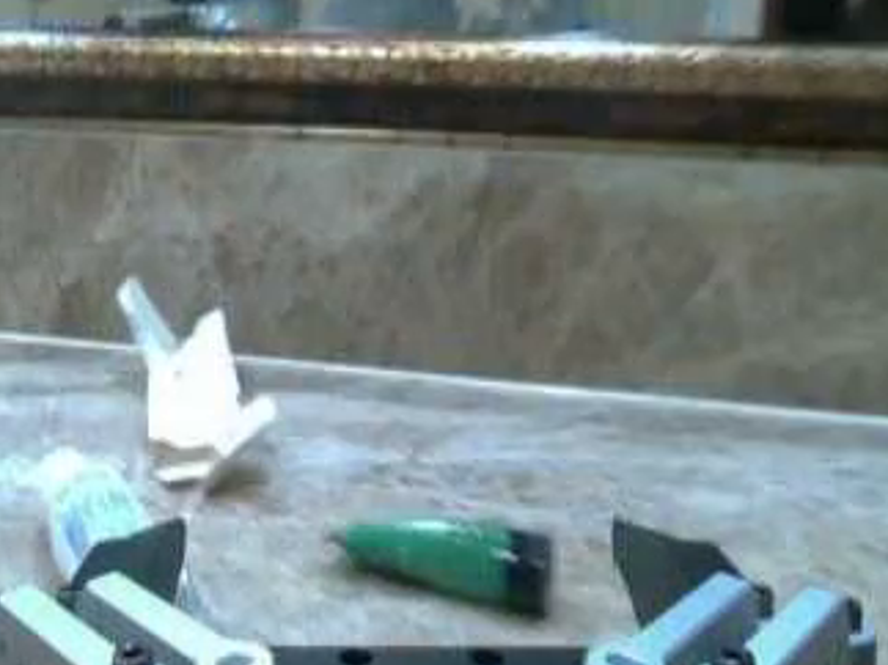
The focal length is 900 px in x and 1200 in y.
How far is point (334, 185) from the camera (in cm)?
63.5
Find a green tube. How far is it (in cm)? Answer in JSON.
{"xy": [444, 548], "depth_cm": 39.2}
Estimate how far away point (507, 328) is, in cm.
61.9
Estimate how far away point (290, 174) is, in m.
0.641
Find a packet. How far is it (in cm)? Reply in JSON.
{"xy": [191, 394], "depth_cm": 54.0}
